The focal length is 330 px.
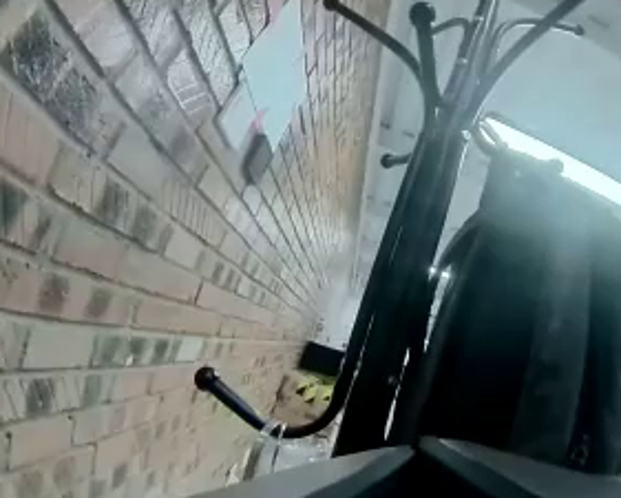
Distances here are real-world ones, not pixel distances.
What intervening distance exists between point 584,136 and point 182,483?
2661mm

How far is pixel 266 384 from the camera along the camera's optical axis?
1558 mm

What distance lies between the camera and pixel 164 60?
0.384 metres

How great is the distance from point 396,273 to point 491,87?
0.228 meters

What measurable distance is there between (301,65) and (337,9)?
38.6 centimetres

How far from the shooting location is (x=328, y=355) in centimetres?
248.0

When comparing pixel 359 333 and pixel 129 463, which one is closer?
pixel 359 333

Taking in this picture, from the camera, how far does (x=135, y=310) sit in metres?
0.500

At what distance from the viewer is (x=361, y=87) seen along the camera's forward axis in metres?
1.358

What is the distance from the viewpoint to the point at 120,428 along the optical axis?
0.511 meters

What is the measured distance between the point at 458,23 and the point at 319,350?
7.747ft

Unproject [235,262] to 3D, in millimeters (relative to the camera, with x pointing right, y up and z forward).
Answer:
(-180, -30, 822)

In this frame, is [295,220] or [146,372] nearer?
[146,372]

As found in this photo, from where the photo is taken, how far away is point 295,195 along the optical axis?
43.09 inches

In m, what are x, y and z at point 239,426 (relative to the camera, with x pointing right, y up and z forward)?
(-0.319, -0.712, 1.295)

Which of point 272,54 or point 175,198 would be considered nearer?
point 175,198

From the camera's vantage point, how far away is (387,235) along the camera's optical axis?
292 mm

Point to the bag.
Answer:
(551, 322)
